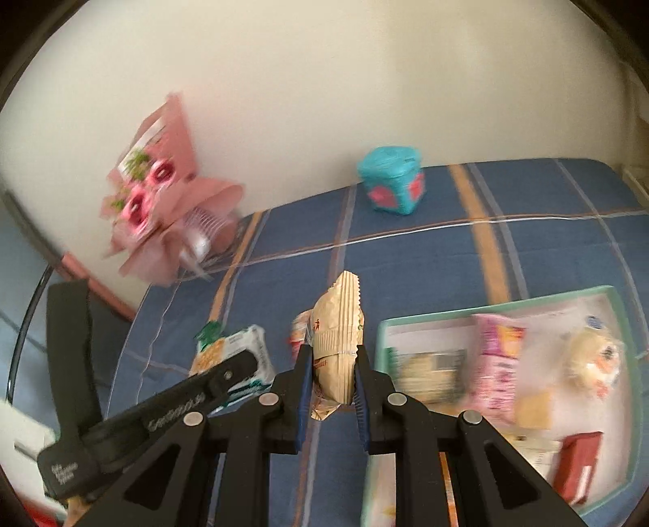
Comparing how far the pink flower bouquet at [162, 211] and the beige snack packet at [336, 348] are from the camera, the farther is the pink flower bouquet.
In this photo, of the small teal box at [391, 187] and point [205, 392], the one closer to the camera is point [205, 392].
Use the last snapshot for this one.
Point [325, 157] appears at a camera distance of 42.6 cm.
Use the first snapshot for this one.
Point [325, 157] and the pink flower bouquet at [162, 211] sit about 30.2 cm from each other.
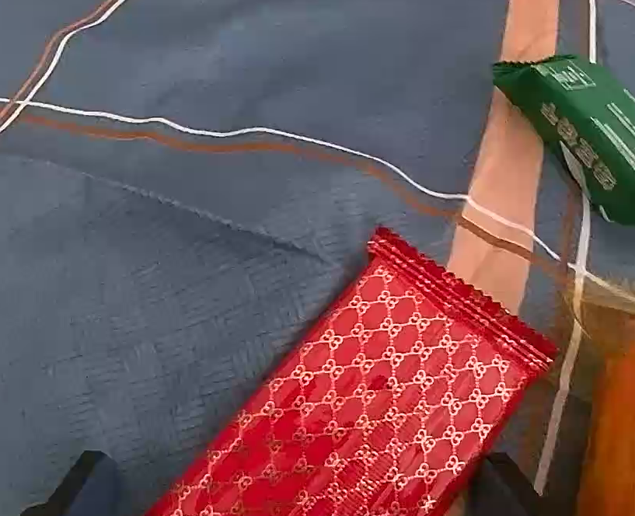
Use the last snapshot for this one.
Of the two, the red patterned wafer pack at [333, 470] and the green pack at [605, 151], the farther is the green pack.
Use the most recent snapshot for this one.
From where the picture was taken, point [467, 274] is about 13.3 cm away.
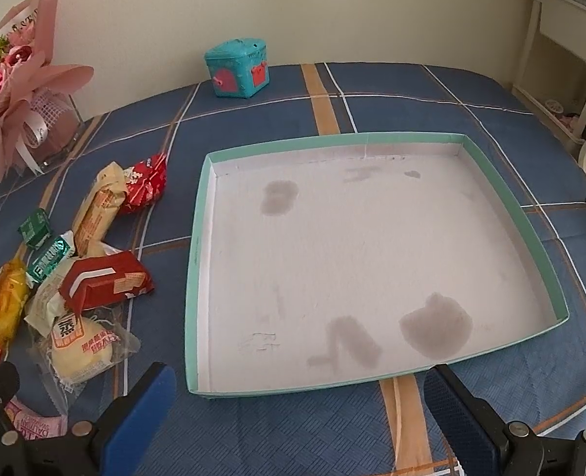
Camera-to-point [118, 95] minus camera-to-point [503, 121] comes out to 11.6 cm.
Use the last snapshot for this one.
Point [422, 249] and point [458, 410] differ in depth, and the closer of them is point [458, 410].
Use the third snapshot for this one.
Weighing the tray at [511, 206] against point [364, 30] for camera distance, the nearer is the tray at [511, 206].
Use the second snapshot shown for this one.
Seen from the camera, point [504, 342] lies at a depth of 11.4 cm.
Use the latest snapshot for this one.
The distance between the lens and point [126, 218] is 29.3 cm.
